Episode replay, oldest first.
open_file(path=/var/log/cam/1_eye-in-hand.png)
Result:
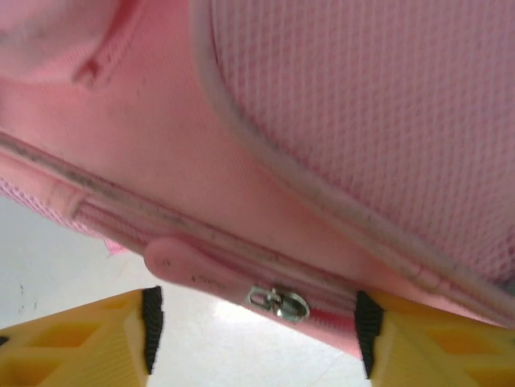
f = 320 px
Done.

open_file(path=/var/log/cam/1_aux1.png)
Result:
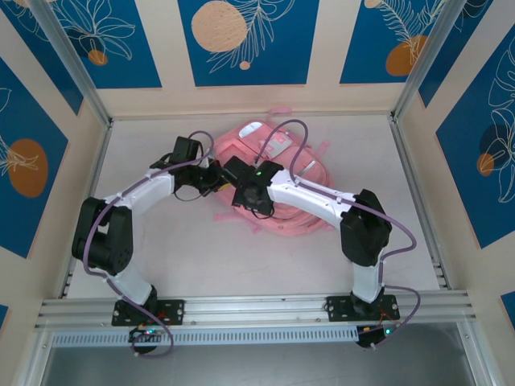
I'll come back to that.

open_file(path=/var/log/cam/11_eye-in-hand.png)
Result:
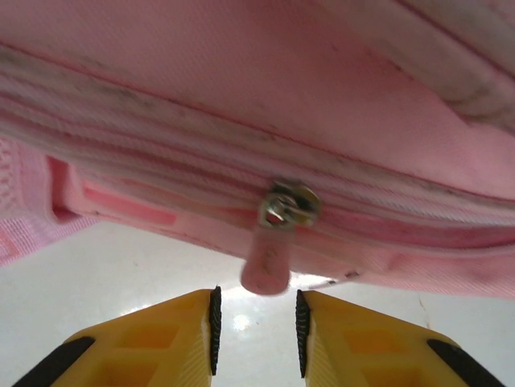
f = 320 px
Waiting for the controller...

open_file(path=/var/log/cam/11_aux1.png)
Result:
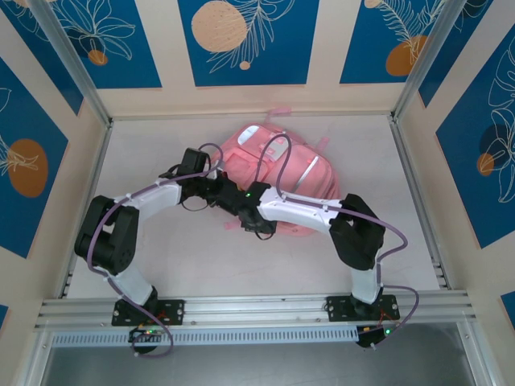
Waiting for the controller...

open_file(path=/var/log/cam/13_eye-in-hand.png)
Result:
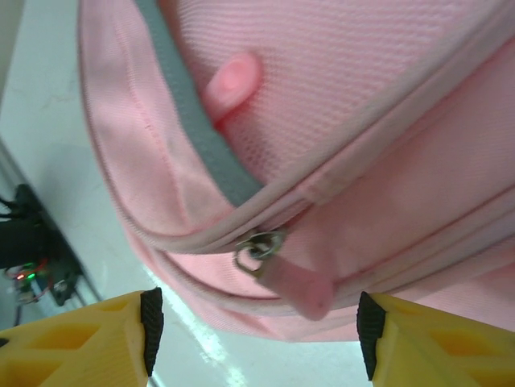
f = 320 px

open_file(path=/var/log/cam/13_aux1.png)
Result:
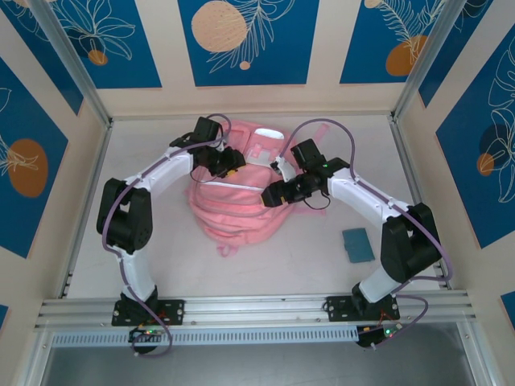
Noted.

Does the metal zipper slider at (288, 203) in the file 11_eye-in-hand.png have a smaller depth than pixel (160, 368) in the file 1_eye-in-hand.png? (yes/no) yes
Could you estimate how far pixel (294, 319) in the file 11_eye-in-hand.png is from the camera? 166 millimetres
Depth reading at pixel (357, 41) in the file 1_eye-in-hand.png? 73 millimetres
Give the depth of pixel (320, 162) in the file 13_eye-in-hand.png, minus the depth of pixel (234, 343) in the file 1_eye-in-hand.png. -124 millimetres
